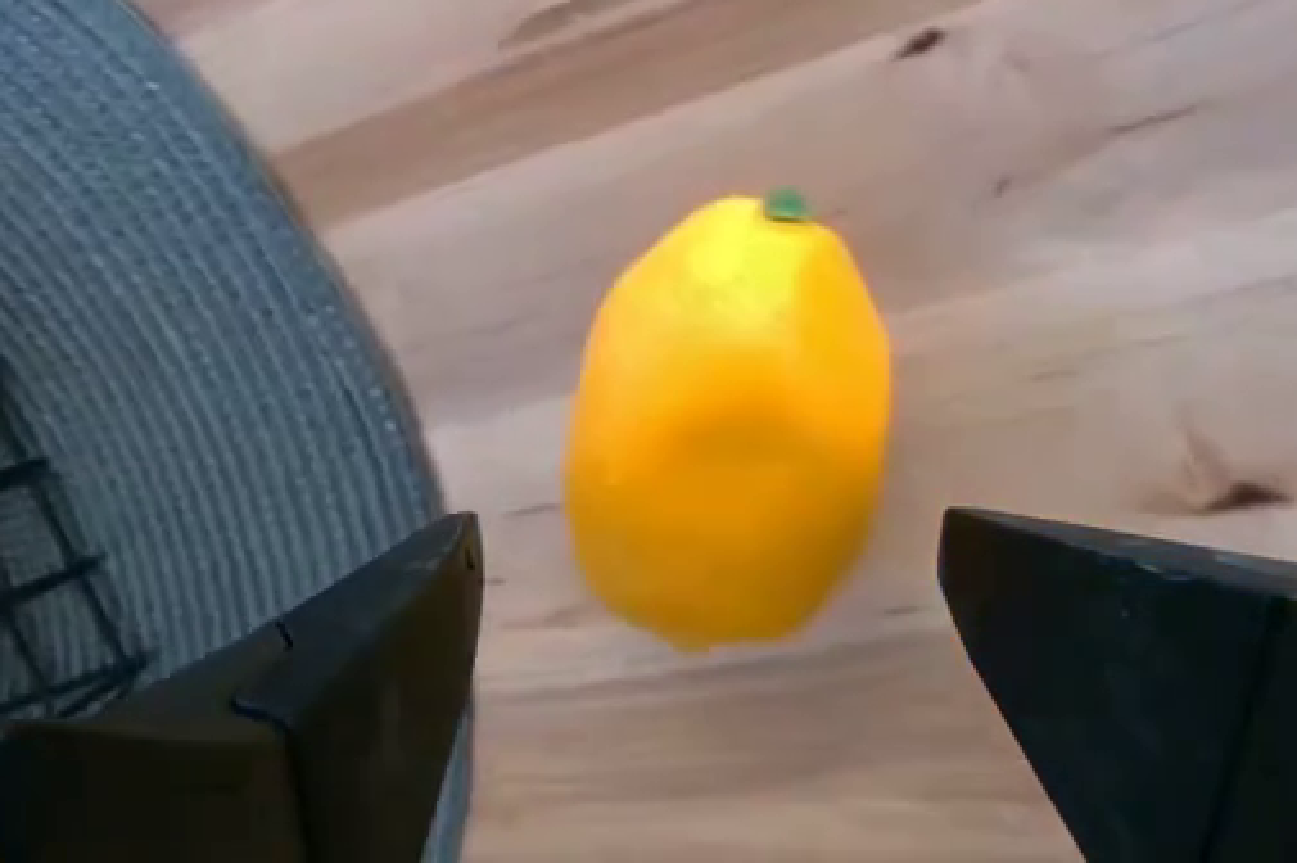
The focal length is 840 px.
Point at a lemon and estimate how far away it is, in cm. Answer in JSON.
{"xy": [730, 414], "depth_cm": 10.6}
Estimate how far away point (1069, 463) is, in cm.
14.7
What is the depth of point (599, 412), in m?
0.114
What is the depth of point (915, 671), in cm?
16.0
